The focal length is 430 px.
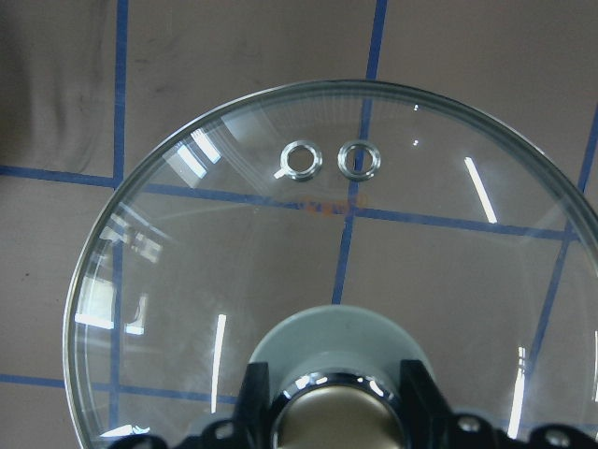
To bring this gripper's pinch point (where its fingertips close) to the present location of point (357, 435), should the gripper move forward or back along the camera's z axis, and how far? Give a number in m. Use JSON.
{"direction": "back", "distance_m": 0.034}

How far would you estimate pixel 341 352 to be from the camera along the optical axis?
0.498 ft

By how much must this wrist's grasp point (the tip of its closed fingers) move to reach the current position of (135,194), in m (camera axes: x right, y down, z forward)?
(-0.089, -0.073, 0.041)

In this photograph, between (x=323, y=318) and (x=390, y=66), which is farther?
(x=390, y=66)

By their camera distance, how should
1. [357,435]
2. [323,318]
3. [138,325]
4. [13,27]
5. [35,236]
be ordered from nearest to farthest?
[357,435] → [323,318] → [138,325] → [13,27] → [35,236]

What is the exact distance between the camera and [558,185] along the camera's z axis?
190mm

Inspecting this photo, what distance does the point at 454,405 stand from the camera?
411 mm

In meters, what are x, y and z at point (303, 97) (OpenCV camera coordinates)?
(-0.001, -0.057, 0.197)

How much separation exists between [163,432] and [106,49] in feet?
1.121

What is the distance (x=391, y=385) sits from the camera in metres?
0.139

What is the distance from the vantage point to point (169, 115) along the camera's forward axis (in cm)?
41.9

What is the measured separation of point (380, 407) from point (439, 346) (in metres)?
0.325

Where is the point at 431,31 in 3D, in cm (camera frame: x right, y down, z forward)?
(11.9, -18.0, 40.7)

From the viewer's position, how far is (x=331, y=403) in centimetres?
12.9

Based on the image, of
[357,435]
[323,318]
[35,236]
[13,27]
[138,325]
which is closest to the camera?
[357,435]

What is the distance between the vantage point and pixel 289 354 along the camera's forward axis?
6.01 inches

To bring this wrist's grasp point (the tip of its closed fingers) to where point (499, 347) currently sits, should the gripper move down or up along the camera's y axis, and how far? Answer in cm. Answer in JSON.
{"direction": "down", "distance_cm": 6.1}

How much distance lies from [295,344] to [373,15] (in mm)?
349

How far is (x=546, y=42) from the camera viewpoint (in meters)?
0.413

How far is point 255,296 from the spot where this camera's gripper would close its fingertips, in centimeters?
23.4

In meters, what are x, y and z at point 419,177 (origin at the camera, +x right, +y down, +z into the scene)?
(0.100, -0.039, 0.378)

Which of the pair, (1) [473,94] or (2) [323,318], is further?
(1) [473,94]

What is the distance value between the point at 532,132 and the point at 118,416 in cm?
43.2

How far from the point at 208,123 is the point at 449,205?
11.12 inches

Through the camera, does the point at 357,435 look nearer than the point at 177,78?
Yes

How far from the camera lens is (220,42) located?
40.4 centimetres

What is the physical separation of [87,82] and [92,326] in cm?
29.2
